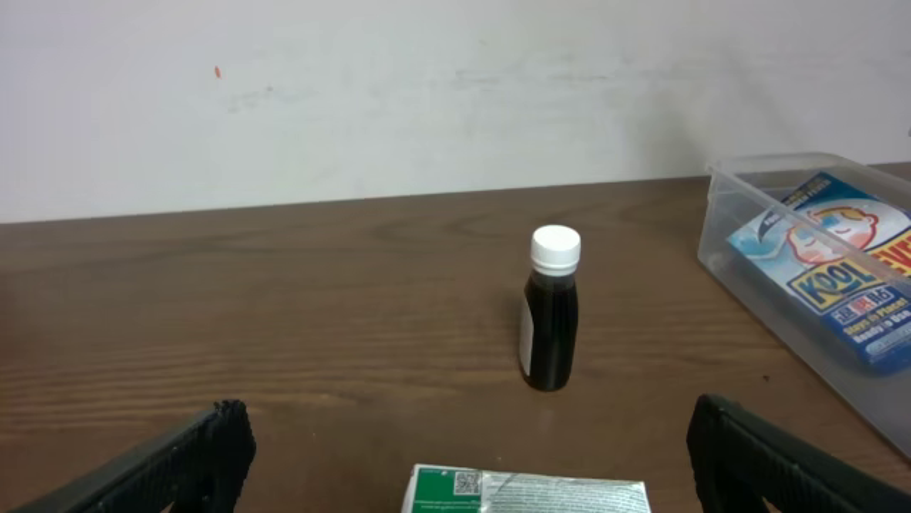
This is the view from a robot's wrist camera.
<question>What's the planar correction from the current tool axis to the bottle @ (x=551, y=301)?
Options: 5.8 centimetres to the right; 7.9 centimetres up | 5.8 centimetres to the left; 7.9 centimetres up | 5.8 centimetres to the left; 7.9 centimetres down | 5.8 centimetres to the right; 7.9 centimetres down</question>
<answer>5.8 centimetres to the right; 7.9 centimetres down</answer>
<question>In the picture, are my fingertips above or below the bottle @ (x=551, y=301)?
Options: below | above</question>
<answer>below</answer>
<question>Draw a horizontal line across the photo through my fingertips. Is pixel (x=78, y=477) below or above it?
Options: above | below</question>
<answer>below</answer>
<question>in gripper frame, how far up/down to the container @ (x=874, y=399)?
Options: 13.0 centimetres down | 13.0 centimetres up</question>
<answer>13.0 centimetres down</answer>
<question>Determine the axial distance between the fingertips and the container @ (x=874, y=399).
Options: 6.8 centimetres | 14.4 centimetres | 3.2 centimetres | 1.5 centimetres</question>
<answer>14.4 centimetres</answer>
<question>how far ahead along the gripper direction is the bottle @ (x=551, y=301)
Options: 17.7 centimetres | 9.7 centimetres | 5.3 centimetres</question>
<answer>17.7 centimetres</answer>
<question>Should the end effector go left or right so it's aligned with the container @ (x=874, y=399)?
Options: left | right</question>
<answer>right</answer>
